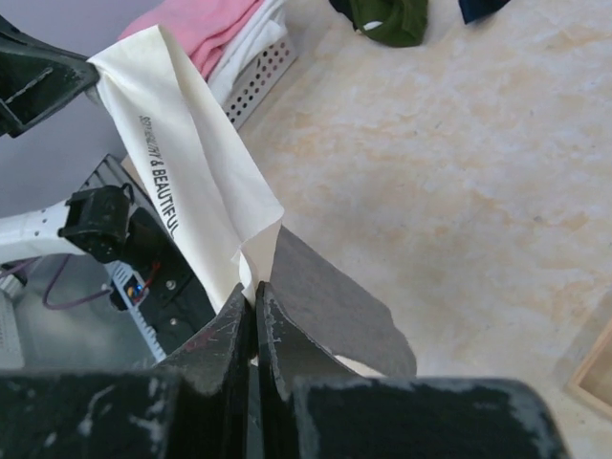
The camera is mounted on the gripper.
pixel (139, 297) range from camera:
59.7 centimetres.
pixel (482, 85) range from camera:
48.2 centimetres.
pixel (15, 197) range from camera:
73.4 centimetres.
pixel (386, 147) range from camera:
50.9 centimetres.
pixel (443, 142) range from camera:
47.7 centimetres.
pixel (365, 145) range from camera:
52.4 centimetres.
